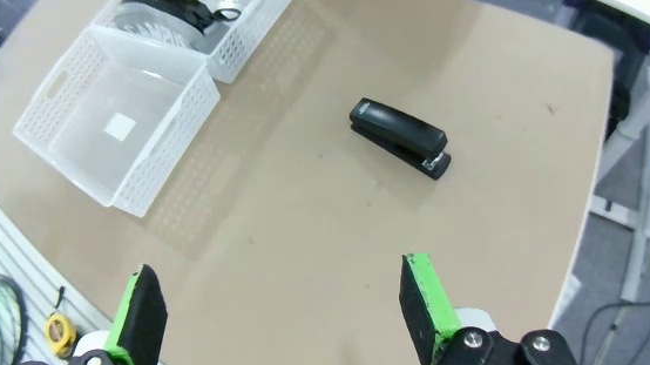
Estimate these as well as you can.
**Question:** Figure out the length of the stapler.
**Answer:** Roughly 0.119 meters

